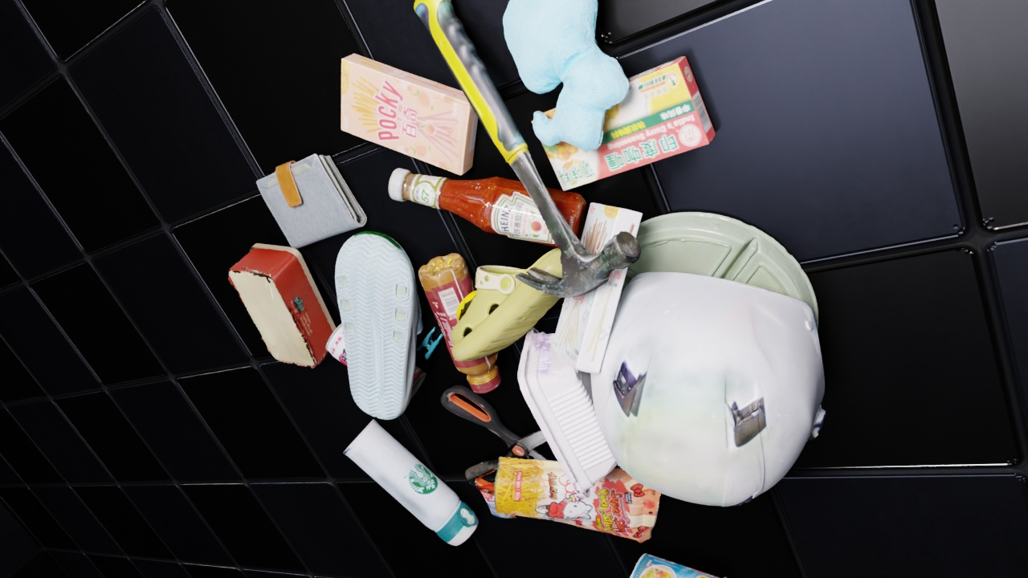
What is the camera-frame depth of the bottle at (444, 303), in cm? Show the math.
Edge pixels: (437, 257), (483, 394)
True size across the view ≈ 17.5 cm
Apparent size = sqrt((483 - 437)^2 + (394 - 257)^2) = 145 px
Focal length ≈ 740 px
Distance from the camera = focal length * true size / apparent size = 740 * 17.5 / 145 = 89.3 cm
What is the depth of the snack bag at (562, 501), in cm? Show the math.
Edge pixels: (494, 479), (657, 510)
True size across the view ≈ 21.5 cm
Apparent size = sqrt((657 - 494)^2 + (510 - 479)^2) = 166 px
Distance from the camera = focal length * true size / apparent size = 740 * 21.5 / 166 = 95.8 cm
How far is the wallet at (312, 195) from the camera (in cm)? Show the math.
Edge pixels: (288, 162), (332, 236)
True size across the view ≈ 10.7 cm
Apparent size = sqrt((332 - 288)^2 + (236 - 162)^2) = 86 px
Distance from the camera = focal length * true size / apparent size = 740 * 10.7 / 86 = 92.1 cm
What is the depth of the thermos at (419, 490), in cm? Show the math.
Edge pixels: (358, 435), (469, 536)
True size across the view ≈ 22.7 cm
Apparent size = sqrt((469 - 358)^2 + (536 - 435)^2) = 150 px
Distance from the camera = focal length * true size / apparent size = 740 * 22.7 / 150 = 112.0 cm
